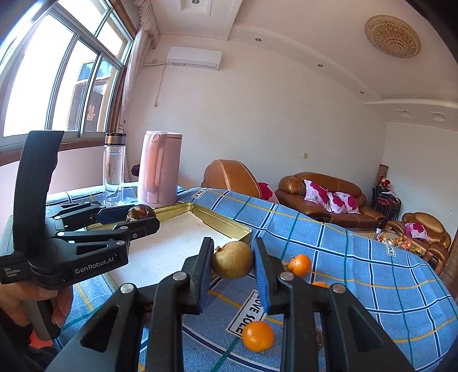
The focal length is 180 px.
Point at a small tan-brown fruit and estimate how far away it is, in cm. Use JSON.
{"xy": [232, 259], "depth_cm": 9.9}
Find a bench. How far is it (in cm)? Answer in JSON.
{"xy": [372, 257], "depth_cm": 31.8}
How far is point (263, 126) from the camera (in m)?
2.531
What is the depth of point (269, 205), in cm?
50.5
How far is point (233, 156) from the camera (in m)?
2.597
